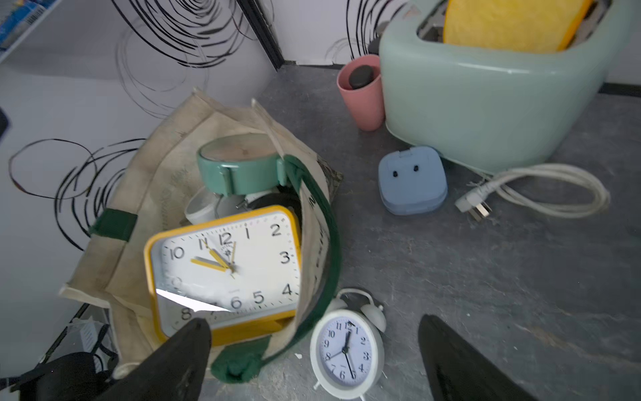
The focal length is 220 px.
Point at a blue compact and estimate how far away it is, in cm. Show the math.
Pixel: (412, 184)
Edges: (406, 151), (418, 213)
Size in pixels = sqrt((418 - 406)^2 + (213 - 151)^2) = 63 px
Actual size: about 9.2 cm
Depth = focal length * actual size / size in pixels = 220 * 9.2 / 63 = 32.1 cm
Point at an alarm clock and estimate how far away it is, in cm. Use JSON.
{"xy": [228, 262], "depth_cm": 22.1}
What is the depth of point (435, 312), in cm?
28.2
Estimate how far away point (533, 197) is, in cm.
29.1
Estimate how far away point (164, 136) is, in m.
0.326
